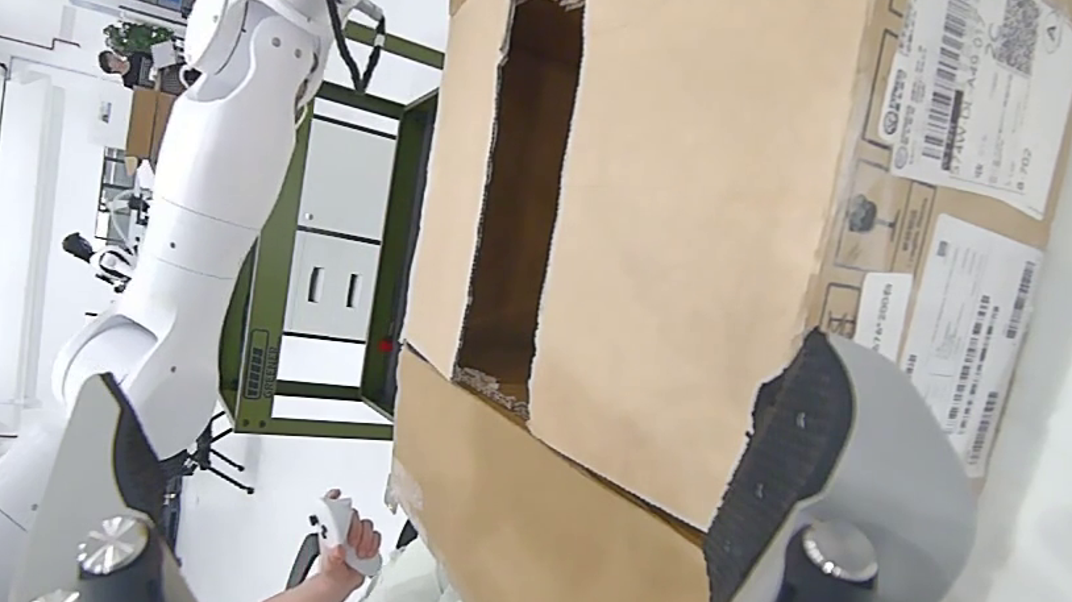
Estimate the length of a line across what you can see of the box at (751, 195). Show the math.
Real span ≈ 33.2 cm
Edge pixels: (429, 167), (1047, 221)
Span in the image = √((1047 - 429)² + (221 - 167)²) = 620 px
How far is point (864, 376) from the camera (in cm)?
9.1
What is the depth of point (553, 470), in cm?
29.3
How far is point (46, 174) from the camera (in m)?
6.004
